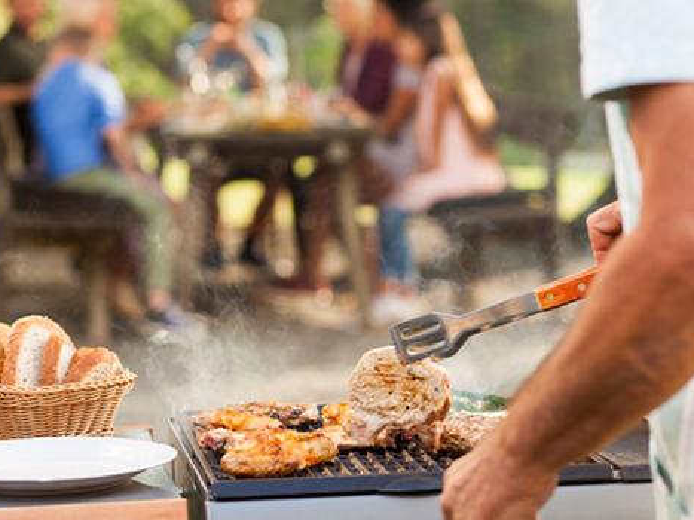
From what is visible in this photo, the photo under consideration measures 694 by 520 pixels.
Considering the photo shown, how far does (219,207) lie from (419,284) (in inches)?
47.8

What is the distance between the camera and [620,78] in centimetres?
125

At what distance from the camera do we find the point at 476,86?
8.08 m

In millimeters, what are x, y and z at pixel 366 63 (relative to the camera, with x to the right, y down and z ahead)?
(105, -1075, 8495)

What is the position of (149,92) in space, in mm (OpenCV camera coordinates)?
(-1698, -1437, 13341)

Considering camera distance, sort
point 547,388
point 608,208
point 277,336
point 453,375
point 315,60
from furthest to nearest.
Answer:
point 315,60
point 277,336
point 453,375
point 608,208
point 547,388

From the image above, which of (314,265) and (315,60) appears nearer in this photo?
(314,265)

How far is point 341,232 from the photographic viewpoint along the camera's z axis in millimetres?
7895

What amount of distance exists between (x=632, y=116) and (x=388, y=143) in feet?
23.2

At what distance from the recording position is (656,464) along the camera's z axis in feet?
4.85

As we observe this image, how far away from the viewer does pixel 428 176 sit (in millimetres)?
7848

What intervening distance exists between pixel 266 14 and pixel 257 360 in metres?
5.91

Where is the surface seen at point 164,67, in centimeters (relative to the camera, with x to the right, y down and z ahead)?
(-162, -171, 1376)

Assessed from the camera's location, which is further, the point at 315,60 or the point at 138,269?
the point at 315,60

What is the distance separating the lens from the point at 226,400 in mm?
5447

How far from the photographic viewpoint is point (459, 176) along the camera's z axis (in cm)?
781

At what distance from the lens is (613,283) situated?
126 cm

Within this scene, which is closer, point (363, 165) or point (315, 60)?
point (363, 165)

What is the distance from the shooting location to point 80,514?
1998mm

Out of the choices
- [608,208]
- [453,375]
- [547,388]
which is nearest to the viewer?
[547,388]

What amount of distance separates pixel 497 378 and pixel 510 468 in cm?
407

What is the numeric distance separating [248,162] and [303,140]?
4.53 ft

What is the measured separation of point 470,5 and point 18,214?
6.47m
